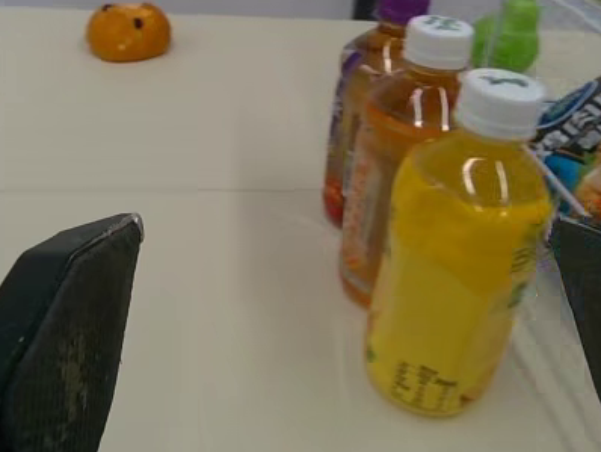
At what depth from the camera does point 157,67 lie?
58.3 cm

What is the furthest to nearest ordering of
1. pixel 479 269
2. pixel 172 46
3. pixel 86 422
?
pixel 172 46
pixel 479 269
pixel 86 422

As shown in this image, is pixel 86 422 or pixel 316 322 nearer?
pixel 86 422

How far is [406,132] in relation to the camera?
0.269 metres

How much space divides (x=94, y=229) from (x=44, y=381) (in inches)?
1.18

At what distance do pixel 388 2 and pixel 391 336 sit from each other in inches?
6.93

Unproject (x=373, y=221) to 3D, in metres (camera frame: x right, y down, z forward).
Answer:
(0.037, -0.003, 0.301)

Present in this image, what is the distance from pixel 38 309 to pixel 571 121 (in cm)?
37.5

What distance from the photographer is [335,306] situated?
1.104ft

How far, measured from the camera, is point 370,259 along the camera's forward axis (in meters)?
0.313

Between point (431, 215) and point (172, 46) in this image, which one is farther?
point (172, 46)

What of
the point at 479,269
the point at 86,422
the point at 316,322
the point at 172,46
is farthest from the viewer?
the point at 172,46

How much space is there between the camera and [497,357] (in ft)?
0.855

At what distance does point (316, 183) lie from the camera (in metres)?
0.436

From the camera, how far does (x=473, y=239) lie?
8.46 inches

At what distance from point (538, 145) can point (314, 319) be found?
189 millimetres

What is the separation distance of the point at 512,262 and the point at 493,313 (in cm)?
2.5

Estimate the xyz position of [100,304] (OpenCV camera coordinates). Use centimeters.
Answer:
(-2.7, 1.1, 8.2)

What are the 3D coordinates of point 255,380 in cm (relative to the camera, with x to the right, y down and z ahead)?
(-2.1, 7.3, 28.9)

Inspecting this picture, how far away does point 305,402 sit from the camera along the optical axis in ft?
0.922

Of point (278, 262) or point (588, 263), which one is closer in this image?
point (588, 263)

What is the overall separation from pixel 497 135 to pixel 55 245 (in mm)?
164

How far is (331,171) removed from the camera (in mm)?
382
